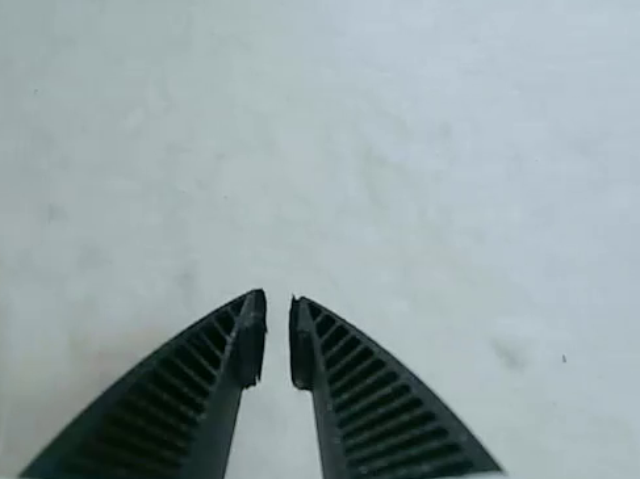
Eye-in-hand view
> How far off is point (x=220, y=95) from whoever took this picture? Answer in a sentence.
Seen from the camera, point (x=220, y=95) lies at a depth of 227 millimeters.
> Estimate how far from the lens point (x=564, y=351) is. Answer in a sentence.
Point (x=564, y=351) lies at roughly 191 millimeters from the camera.
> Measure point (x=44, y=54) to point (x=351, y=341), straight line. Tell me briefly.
Straight-line distance, point (x=44, y=54) to point (x=351, y=341): 182 millimeters.
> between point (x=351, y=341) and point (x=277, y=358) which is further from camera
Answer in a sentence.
Of point (x=351, y=341) and point (x=277, y=358), the one farther from the camera is point (x=277, y=358).
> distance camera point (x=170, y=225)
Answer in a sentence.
The depth at point (x=170, y=225) is 199 millimeters.
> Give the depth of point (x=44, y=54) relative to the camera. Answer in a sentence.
Judging by eye, point (x=44, y=54) is 229 millimeters from the camera.
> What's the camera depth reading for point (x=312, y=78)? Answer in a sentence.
Seen from the camera, point (x=312, y=78) lies at a depth of 235 millimeters.
